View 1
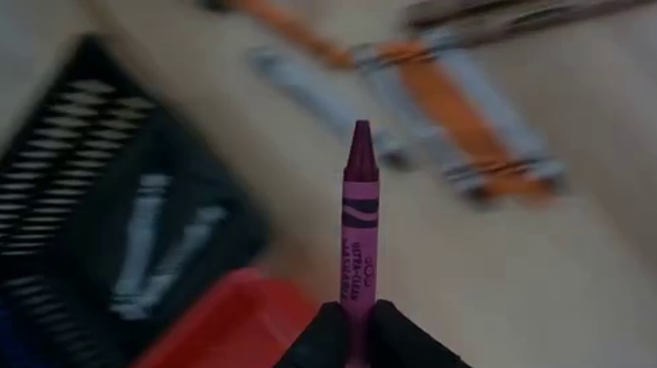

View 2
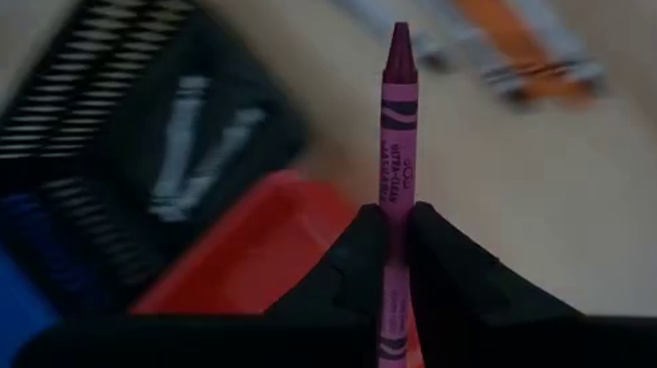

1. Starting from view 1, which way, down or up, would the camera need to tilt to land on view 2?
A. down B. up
A
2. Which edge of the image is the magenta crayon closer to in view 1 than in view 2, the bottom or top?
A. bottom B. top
A
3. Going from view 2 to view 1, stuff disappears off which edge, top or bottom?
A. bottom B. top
A
